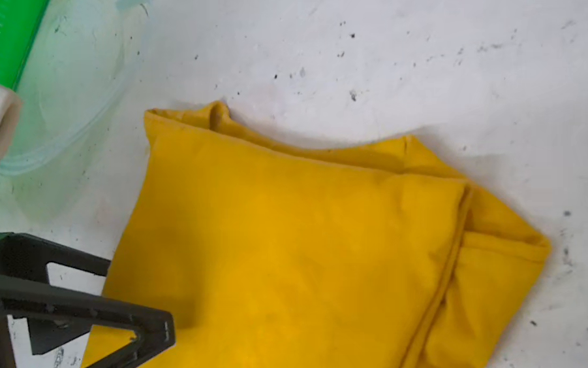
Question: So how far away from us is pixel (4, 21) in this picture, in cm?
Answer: ~48.5 centimetres.

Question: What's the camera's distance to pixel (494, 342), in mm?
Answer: ~147 millimetres.

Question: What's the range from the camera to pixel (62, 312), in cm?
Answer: ~17.9 centimetres.

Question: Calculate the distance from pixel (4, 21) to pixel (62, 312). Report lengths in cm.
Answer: ~39.3 centimetres.

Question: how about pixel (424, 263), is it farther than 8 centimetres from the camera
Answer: Yes.

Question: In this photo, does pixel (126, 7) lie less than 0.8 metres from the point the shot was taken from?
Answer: Yes.

